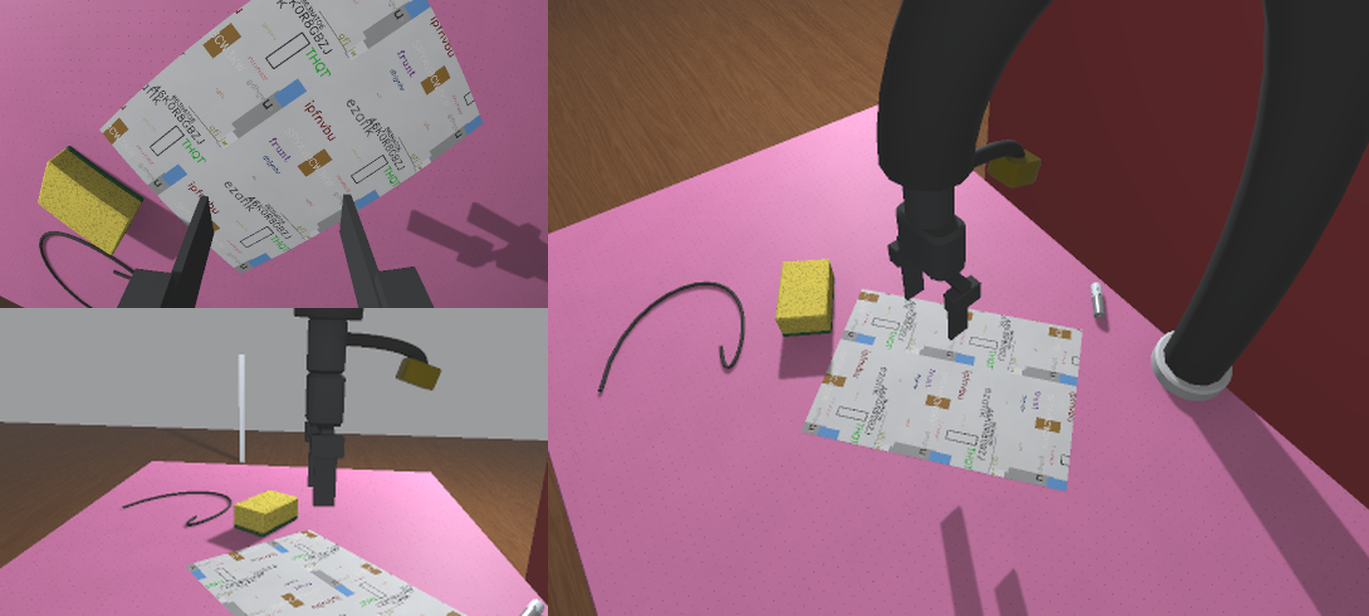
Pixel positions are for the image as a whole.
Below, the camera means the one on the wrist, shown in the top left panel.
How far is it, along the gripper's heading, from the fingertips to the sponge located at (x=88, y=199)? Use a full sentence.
For the fingertips to be even with the sponge located at (x=88, y=199), the arm must advance 7.1cm.

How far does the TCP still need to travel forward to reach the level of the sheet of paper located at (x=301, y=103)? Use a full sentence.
The along-axis distance from the fingertips to the sheet of paper located at (x=301, y=103) works out to 11.4cm.

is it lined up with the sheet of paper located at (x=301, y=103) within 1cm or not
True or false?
false

